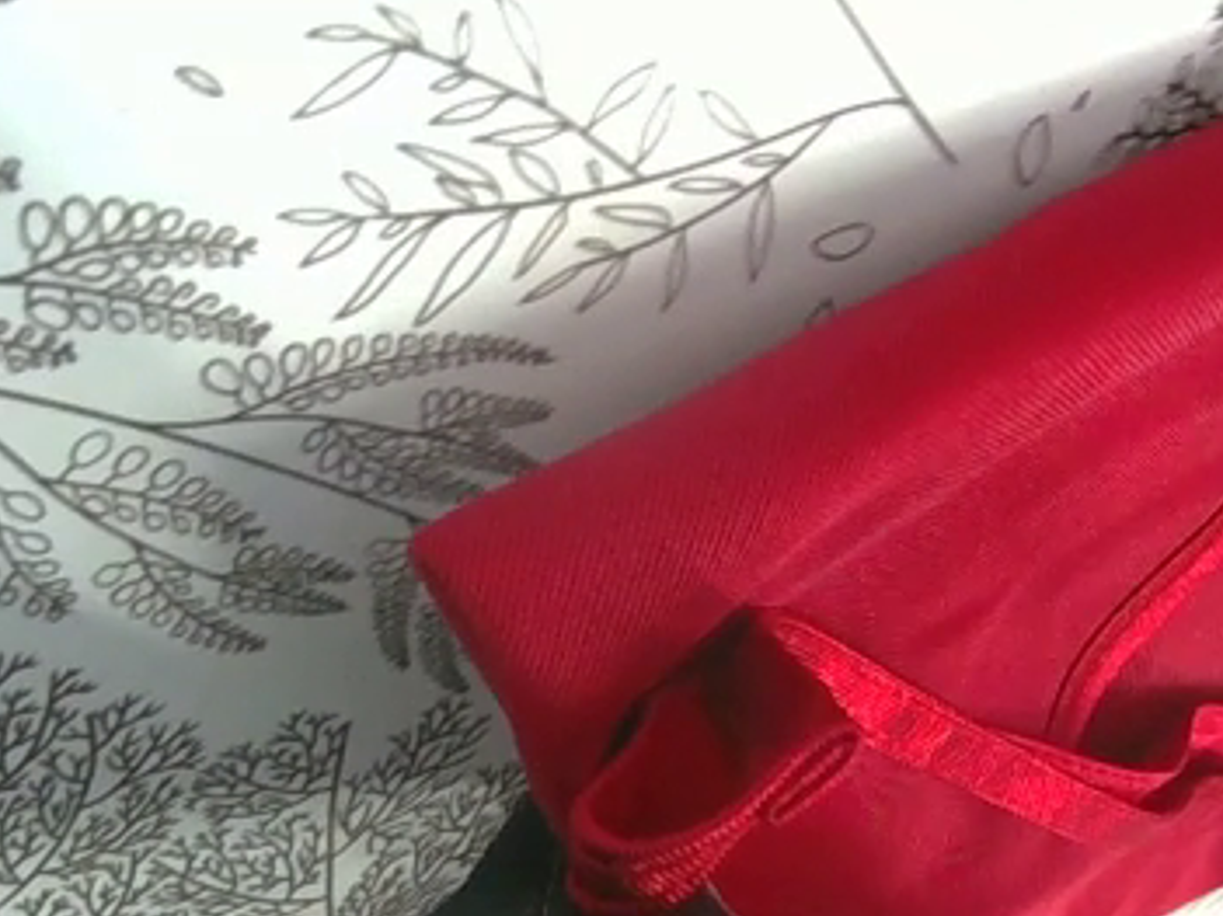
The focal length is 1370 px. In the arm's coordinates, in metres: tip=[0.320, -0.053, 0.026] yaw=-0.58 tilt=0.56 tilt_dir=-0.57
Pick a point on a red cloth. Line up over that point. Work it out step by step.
Red cloth: at (1036, 604)
Going straight down, the gripper lands at: (557, 759)
Error right in the picture ≈ 0.068 m
Error up in the picture ≈ -0.007 m (measured parallel to the ground, though from here the point appears above the landing spot)
Picture right, in the arm's axes = (cos(yaw), sin(yaw)) = (cos(-0.58), sin(-0.58)) = (0.836, -0.548)
Picture up, in the arm's axes = (-sin(yaw), cos(yaw)) = (0.548, 0.836)
Move = error right * picture right + error up * picture up = 0.068 * (0.836, -0.548) + (-0.007) * (0.548, 0.836) = (0.053, -0.043) m
New position = tip + move = (0.320, -0.053) + (0.053, -0.043) = (0.373, -0.096) m
Distance to move = sqrt(0.053^2 + (-0.043)^2) = 0.068 m
Lined up already (within 0.02 m)? 0.068 >= 0.02, so no
